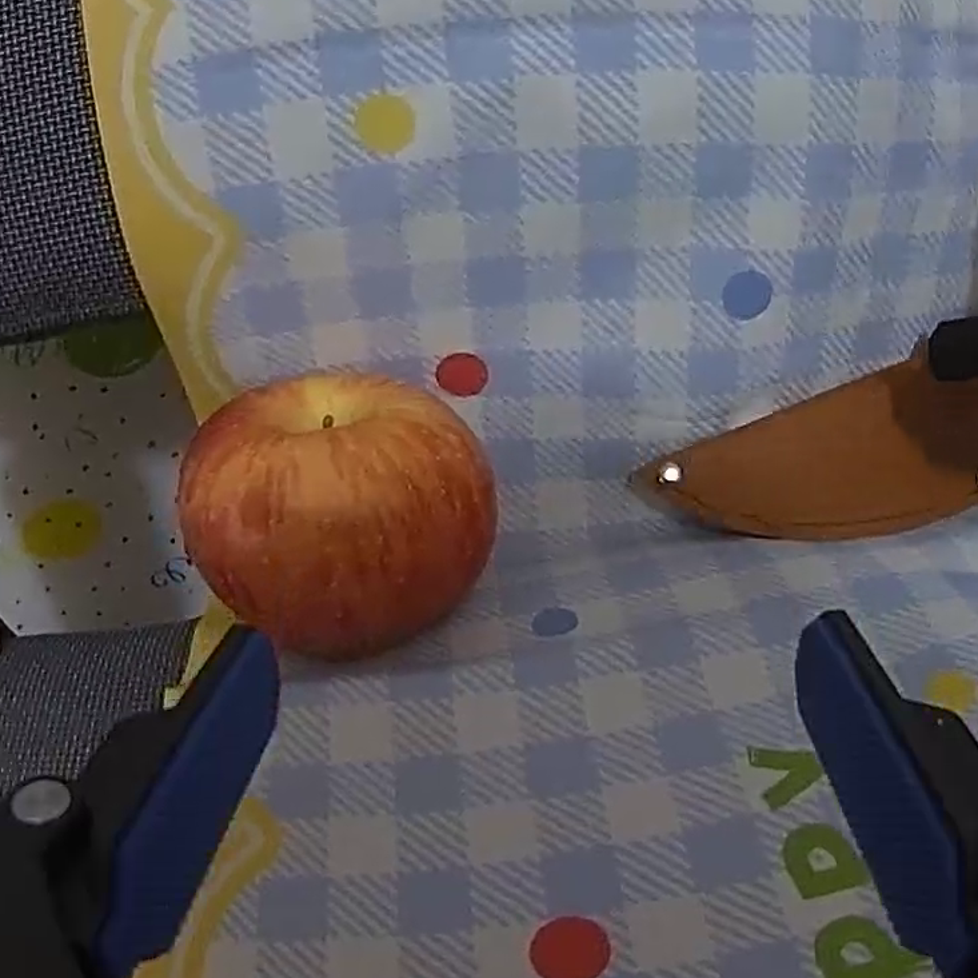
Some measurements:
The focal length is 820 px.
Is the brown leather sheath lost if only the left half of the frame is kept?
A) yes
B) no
A
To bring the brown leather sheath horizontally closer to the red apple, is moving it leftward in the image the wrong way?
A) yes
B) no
B
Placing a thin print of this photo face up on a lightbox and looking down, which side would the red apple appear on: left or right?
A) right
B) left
B
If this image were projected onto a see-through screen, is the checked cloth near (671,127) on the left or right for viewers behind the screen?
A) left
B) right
A
